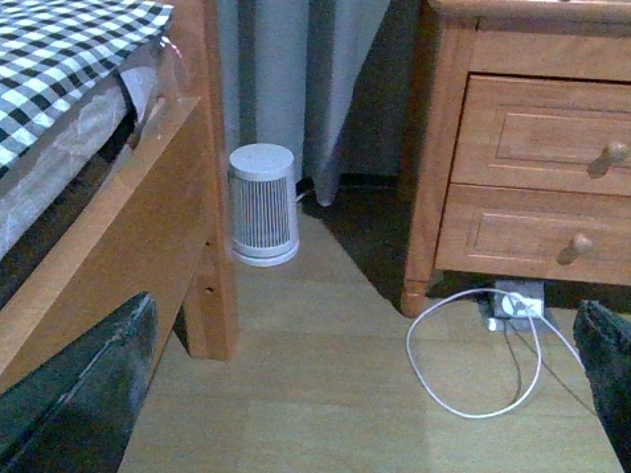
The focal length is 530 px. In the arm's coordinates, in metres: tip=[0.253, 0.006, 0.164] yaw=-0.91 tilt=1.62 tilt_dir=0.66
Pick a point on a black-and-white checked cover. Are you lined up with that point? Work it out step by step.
Black-and-white checked cover: pixel (1, 79)
Spot straight below the gripper: below the picture
Offset right in the picture ≈ -0.178 m
Offset up in the picture ≈ 0.202 m
Picture right, in the arm's axes = (cos(yaw), sin(yaw)) = (cos(-0.91), sin(-0.91)) = (0.614, -0.790)
Picture up, in the arm's axes = (-sin(yaw), cos(yaw)) = (0.790, 0.614)
Move = offset right × picture right + offset up × picture up = -0.178 × (0.614, -0.790) + 0.202 × (0.790, 0.614) = (0.050, 0.265) m
Target = tip + move = (0.253, 0.006) + (0.050, 0.265) = (0.303, 0.271) m
Distance to move = √(0.050² + 0.265²) = 0.270 m
Lined up (within 0.02 m)? 0.270 ≥ 0.02, so no
